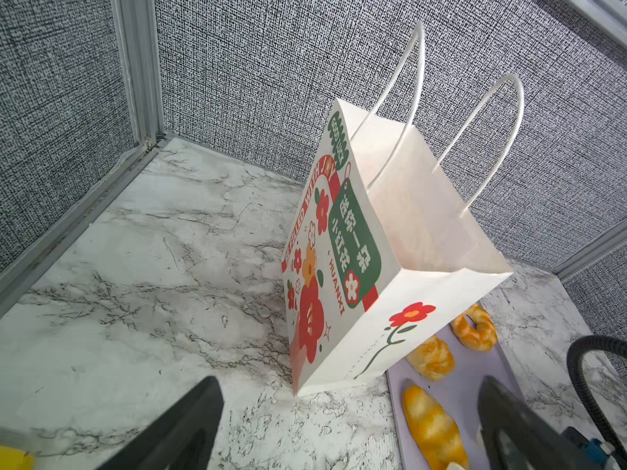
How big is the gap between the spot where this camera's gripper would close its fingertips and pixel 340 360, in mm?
178

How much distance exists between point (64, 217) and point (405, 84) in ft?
1.997

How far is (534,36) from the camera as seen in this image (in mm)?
417

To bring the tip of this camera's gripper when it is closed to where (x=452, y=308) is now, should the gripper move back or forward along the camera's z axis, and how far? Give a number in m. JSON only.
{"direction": "forward", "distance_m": 0.117}

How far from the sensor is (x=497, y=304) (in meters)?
0.552

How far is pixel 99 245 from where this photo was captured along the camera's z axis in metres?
0.384

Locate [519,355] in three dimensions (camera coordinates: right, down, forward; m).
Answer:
(0.416, 0.229, 0.477)

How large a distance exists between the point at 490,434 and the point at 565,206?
2.745ft

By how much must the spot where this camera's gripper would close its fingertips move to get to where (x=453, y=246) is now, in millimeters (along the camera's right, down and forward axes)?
(125, -41, 145)

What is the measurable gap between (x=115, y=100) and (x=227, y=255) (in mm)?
326

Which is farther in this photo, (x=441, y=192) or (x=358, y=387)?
(x=358, y=387)

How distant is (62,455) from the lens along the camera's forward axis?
0.255 meters

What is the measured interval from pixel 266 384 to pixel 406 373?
210 millimetres

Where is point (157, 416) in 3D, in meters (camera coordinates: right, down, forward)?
(-0.157, 0.174, 0.287)

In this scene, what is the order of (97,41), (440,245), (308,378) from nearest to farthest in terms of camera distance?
1. (440,245)
2. (308,378)
3. (97,41)

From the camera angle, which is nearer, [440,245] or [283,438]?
[440,245]

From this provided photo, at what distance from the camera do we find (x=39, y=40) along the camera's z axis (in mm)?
354

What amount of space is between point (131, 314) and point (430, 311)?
34.1 centimetres

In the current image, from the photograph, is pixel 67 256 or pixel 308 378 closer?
pixel 308 378

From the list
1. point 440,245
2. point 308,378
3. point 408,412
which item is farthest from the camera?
point 408,412

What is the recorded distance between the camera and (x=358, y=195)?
0.670ft

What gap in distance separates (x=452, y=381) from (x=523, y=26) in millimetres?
573

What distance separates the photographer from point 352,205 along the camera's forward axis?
0.215 meters

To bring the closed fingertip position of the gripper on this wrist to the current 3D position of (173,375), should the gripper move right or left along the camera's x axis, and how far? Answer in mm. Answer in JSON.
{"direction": "left", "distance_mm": 166}

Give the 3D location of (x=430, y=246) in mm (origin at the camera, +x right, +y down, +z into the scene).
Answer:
(128, 12, 269)

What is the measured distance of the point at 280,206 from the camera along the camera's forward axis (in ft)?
1.751

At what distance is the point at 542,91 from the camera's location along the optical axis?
1.534 feet
